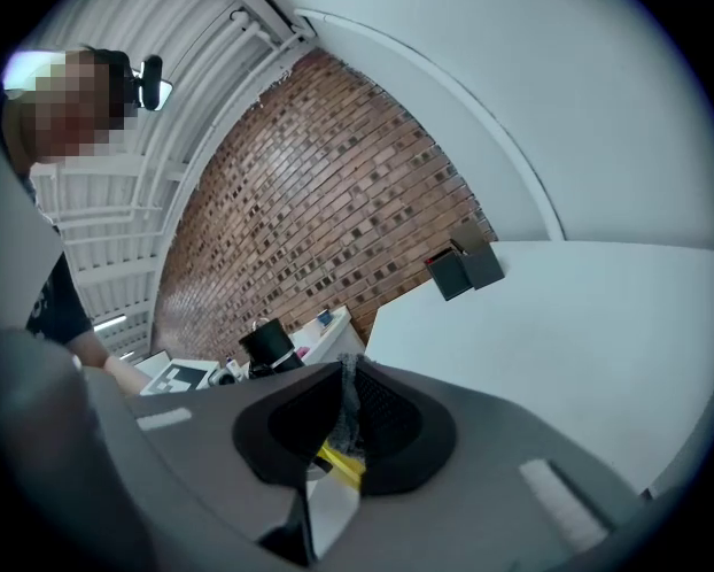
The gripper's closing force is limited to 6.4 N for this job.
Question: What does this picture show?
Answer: It shows a wide-angle view from a gripper in a room with a brick wall, a white table-like surface and a person at the left.

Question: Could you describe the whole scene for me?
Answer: A fisheye view looks past a dark grey gripper toward a white surface with a small dark box-like object on it. Behind it are a brick wall and a white ceiling with pipes and lights. A person in a dark top, with their face blurred out, is at the left.

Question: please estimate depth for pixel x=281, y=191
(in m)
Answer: 0.875 metres

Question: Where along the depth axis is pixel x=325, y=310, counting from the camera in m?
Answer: 0.902 metres

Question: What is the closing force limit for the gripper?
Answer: 6.4 N

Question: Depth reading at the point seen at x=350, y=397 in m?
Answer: 0.098 metres

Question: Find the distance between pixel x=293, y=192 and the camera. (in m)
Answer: 0.859 metres

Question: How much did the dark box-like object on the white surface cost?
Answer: I can't tell from the photo.

